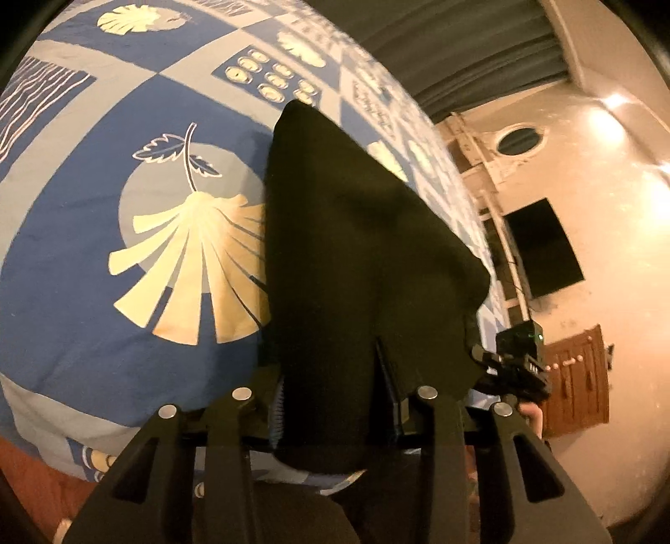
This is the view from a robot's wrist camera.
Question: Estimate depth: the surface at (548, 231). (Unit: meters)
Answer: roughly 1.5 m

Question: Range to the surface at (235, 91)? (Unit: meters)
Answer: roughly 0.2 m

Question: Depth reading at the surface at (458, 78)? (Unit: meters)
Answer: roughly 2.0 m

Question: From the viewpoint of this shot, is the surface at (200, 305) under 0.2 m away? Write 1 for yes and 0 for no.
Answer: 1

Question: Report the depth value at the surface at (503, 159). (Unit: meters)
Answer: roughly 2.1 m

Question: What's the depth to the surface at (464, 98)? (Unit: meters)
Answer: roughly 2.2 m

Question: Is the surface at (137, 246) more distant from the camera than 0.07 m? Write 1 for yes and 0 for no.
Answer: 1

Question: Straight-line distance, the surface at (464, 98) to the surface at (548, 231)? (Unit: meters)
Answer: roughly 1.9 m

